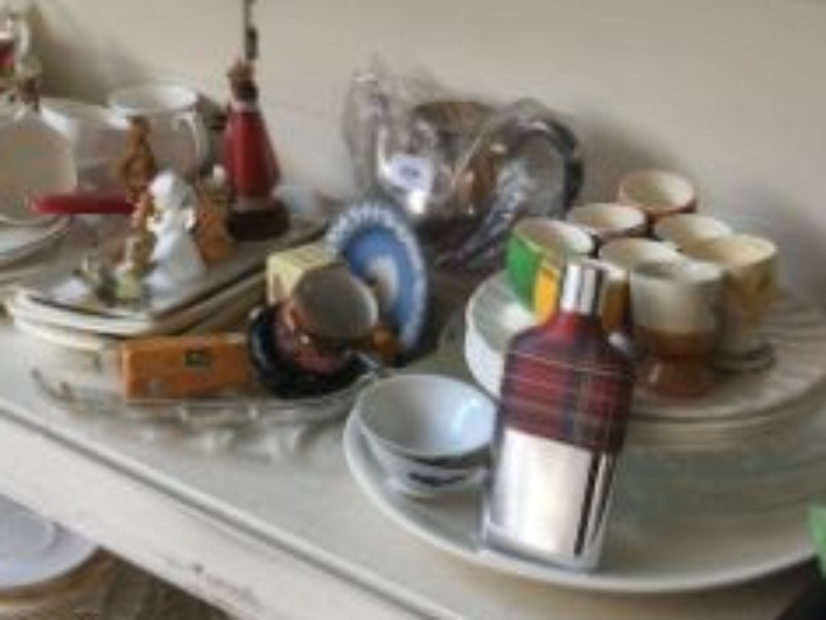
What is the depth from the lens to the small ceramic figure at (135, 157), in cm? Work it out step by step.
Opposite edges: (137, 115), (137, 197)
Actual size parallel to the image plane ≈ 5.9 cm
Size in the image = 197 - 115 = 82 px
Focal length ≈ 1340 px
Depth = focal length * actual size / size in the image = 1340 * 5.9 / 82 = 96.4 cm
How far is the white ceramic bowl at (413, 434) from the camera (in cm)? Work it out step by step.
Opposite edges: (348, 423), (494, 423)
Actual size parallel to the image plane ≈ 8.2 cm
Size in the image = 494 - 348 = 146 px
Depth = focal length * actual size / size in the image = 1340 * 8.2 / 146 = 75.3 cm
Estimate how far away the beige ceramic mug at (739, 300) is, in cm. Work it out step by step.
Opposite edges: (723, 234), (762, 359)
Actual size parallel to the image plane ≈ 7.0 cm
Size in the image = sqrt((762 - 723)^2 + (359 - 234)^2) = 131 px
Depth = focal length * actual size / size in the image = 1340 * 7.0 / 131 = 71.6 cm
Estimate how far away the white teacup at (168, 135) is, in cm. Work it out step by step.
Opposite edges: (112, 114), (206, 114)
Actual size parallel to the image plane ≈ 7.2 cm
Size in the image = 206 - 112 = 94 px
Depth = focal length * actual size / size in the image = 1340 * 7.2 / 94 = 102.6 cm
